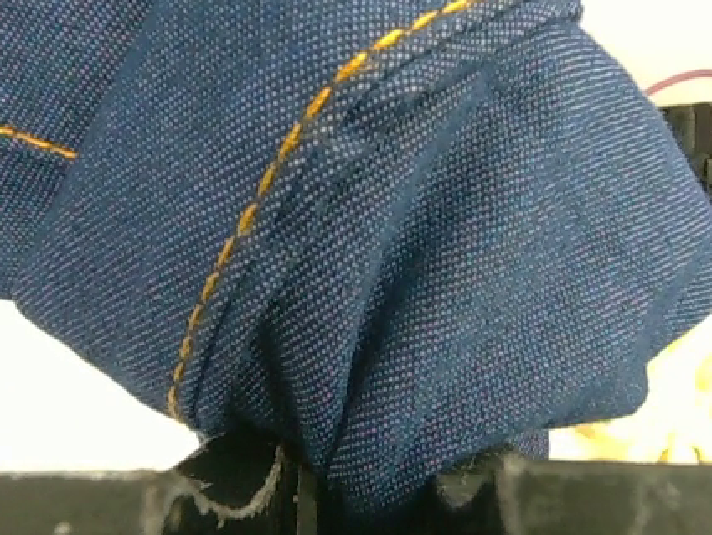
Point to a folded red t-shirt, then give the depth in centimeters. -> I can't spot any folded red t-shirt.
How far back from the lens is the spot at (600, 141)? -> 8.8 cm
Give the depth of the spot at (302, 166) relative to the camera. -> 7.5 cm
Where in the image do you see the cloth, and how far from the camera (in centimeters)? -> (374, 205), 7.8 cm
